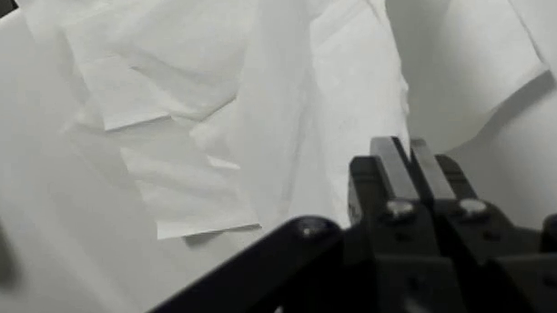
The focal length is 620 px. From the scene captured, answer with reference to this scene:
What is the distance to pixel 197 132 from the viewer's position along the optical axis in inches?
14.98

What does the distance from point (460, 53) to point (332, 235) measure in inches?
7.75

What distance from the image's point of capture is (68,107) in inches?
16.78

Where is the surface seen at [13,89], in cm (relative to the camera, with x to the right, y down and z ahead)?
(-19.0, -4.8, 44.3)

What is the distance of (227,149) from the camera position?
374 millimetres

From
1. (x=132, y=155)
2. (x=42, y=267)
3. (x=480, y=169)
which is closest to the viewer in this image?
(x=480, y=169)

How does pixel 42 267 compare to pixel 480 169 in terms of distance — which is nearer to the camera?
pixel 480 169

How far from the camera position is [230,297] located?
0.102 metres

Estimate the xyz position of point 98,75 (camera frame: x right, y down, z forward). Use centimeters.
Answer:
(-11.2, -5.1, 38.6)

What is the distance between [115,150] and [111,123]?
1.16 inches

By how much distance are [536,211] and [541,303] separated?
245mm

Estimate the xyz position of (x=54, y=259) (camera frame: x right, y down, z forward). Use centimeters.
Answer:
(-19.0, 8.7, 53.7)

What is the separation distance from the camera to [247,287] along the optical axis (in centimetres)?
10.4

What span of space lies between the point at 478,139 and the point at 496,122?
0.046 ft

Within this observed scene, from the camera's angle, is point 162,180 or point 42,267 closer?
point 162,180

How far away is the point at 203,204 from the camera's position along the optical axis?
414 mm

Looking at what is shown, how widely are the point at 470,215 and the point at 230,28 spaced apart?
22.8 centimetres

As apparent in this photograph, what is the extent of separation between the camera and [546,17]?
26.6 cm

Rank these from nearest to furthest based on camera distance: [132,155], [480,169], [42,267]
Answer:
[480,169]
[132,155]
[42,267]

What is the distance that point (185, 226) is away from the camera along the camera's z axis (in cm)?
43.3

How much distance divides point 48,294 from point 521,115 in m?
0.446

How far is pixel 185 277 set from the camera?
0.471 metres
